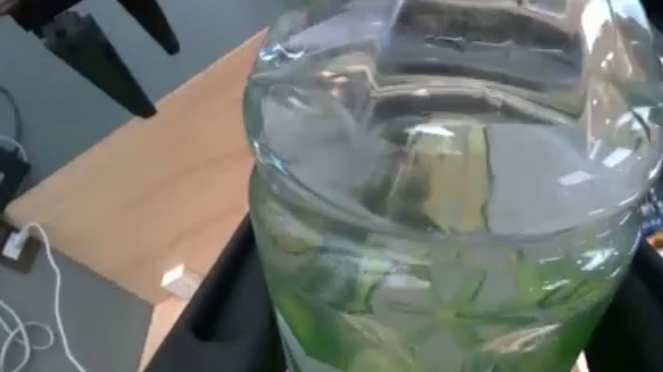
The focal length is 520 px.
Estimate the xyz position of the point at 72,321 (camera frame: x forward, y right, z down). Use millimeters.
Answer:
(1362, -642, 342)

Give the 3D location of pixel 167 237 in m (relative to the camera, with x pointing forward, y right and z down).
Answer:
(1.366, -0.410, 0.133)

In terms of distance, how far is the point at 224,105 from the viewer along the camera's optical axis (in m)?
1.15

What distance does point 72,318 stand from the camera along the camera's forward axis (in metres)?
1.36

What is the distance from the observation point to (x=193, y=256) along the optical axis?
1400mm

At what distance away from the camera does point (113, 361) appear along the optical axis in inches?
54.21

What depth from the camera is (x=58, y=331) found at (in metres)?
1.32

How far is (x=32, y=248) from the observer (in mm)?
1390

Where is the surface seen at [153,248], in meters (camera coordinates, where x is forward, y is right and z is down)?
(1.388, -0.453, 0.163)

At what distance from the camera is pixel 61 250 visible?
1.40 m

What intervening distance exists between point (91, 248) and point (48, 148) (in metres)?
0.32

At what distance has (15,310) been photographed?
1.28 meters

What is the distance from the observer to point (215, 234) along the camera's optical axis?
4.452 feet
